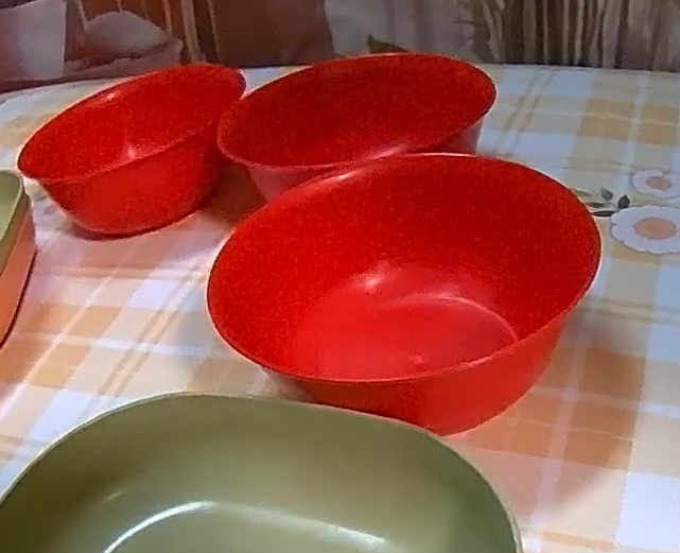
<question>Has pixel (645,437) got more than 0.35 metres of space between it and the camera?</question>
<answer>Nope.</answer>
